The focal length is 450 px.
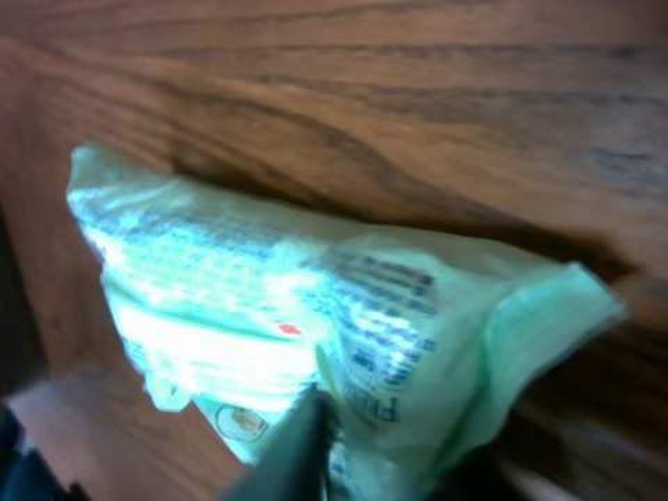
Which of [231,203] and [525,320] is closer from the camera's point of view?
[525,320]

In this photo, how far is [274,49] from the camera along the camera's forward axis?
10.4 centimetres

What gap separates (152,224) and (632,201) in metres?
0.102

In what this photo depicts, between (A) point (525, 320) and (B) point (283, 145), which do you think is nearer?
(A) point (525, 320)

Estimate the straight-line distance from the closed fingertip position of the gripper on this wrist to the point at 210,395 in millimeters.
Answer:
47

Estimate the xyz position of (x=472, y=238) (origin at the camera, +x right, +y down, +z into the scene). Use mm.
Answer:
(26, -2, 82)

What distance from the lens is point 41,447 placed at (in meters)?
0.480

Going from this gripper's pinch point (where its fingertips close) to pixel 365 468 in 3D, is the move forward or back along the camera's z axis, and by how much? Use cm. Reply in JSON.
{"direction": "back", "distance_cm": 1.8}

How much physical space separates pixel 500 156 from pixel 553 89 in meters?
0.013

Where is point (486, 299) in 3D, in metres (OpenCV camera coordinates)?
(0.024, 0.008, 0.068)

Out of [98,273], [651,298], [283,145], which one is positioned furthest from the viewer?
[98,273]

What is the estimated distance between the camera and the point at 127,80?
152 mm

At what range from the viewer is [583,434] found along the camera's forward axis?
78mm

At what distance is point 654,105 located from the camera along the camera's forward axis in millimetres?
58

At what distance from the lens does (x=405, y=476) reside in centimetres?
7.3

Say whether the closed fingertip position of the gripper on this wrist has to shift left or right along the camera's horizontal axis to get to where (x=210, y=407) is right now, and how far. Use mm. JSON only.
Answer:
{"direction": "left", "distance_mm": 41}

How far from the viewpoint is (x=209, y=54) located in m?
0.120

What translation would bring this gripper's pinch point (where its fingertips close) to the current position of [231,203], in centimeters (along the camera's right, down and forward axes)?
(-3.3, -4.6, 1.7)

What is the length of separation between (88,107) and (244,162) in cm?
9.4

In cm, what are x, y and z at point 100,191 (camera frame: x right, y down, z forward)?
(-6.3, -1.6, 12.8)

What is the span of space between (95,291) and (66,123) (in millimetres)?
82

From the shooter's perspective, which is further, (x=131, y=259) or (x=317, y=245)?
(x=131, y=259)

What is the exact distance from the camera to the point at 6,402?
1.144ft

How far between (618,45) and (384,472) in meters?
0.074

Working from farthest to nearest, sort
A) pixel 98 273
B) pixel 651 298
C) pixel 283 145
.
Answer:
1. pixel 98 273
2. pixel 283 145
3. pixel 651 298

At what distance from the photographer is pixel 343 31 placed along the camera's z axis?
0.090 metres
